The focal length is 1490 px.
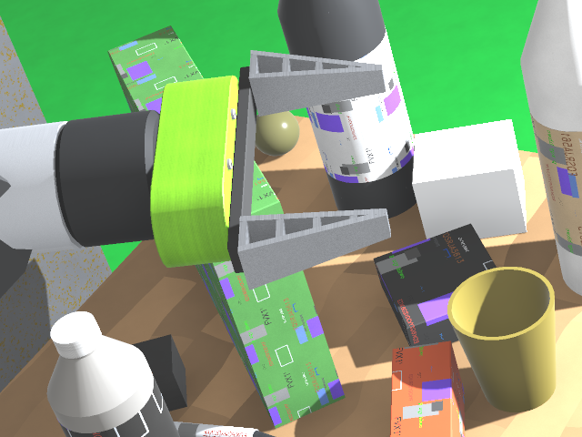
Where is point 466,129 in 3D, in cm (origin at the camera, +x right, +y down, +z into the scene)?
(13.6, -6.9, 115.8)

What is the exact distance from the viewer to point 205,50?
9.480 feet

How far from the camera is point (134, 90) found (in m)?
1.102

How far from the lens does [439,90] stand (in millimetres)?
2569

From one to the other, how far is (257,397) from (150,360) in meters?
0.083

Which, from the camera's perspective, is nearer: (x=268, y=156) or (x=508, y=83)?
(x=268, y=156)

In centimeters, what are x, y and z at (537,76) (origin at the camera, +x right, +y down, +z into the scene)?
(16.0, -9.2, 96.4)

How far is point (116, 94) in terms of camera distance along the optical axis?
2.846 meters

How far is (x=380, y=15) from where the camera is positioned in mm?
1122

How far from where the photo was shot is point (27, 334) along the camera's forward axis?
1.639m

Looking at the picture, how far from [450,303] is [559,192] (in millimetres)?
113

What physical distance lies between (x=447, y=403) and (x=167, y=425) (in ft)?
0.616

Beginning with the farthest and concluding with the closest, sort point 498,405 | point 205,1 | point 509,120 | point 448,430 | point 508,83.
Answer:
1. point 205,1
2. point 508,83
3. point 509,120
4. point 498,405
5. point 448,430

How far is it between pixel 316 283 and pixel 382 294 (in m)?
0.058

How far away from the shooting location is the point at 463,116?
248.9 cm

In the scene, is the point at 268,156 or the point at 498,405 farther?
the point at 268,156

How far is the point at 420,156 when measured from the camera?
1146 millimetres
